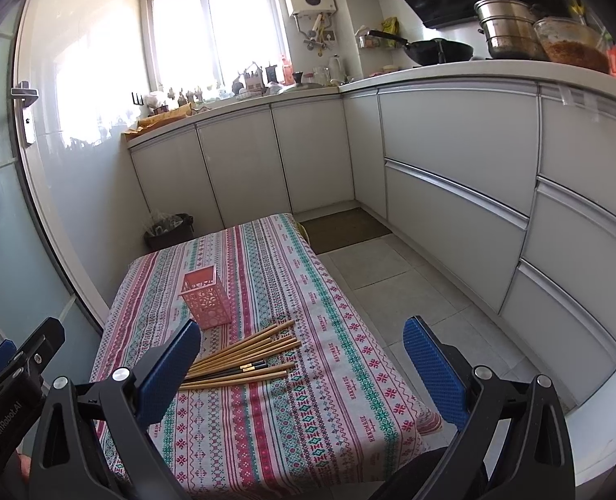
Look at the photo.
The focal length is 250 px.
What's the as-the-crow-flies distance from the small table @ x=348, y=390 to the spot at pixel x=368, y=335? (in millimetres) 110mm
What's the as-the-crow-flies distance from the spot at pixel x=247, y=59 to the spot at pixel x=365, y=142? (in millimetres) 1254mm
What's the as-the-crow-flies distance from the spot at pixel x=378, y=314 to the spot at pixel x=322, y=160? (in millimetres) 943mm
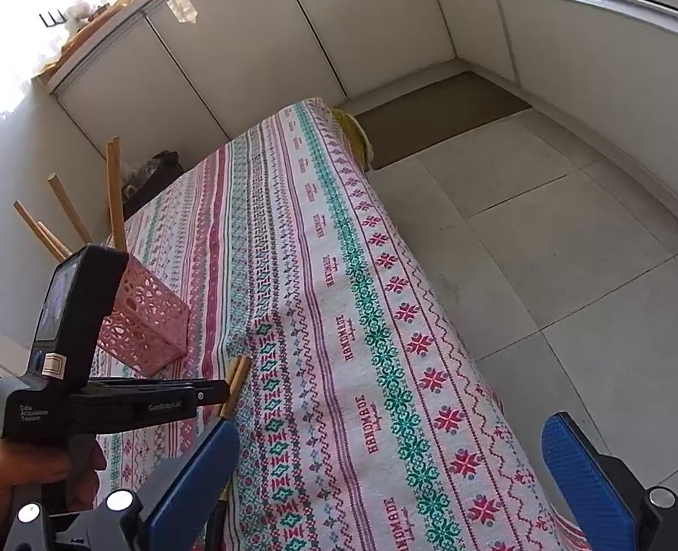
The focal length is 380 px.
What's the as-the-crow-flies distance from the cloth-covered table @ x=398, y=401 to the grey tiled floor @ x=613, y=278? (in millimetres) 517mm
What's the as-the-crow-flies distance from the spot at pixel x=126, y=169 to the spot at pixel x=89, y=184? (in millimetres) 170mm
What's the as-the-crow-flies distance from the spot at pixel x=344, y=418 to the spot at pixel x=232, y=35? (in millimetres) 1168mm
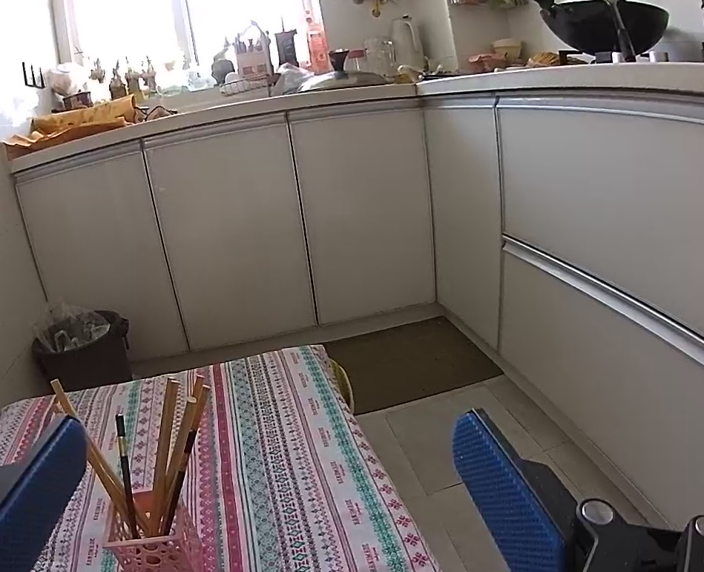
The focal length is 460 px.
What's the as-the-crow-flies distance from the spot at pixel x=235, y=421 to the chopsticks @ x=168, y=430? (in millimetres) 292mm
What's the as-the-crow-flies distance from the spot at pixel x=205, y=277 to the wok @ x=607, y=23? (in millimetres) 1252mm
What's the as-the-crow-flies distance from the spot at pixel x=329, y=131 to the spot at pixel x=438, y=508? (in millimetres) 1009mm
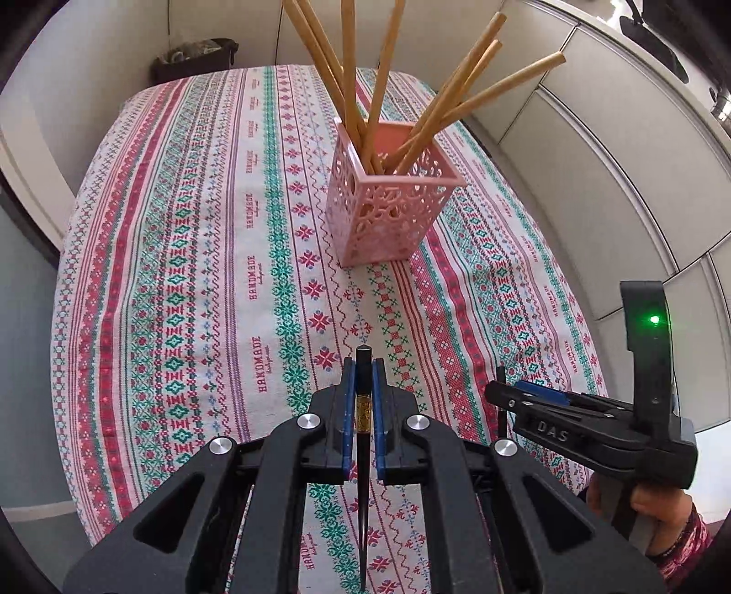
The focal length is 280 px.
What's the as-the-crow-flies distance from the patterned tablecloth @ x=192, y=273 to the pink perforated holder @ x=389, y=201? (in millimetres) 172mm
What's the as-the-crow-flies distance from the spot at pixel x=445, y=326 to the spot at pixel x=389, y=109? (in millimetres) 361mm
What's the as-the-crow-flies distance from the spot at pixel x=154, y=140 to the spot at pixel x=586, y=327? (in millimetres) 631mm
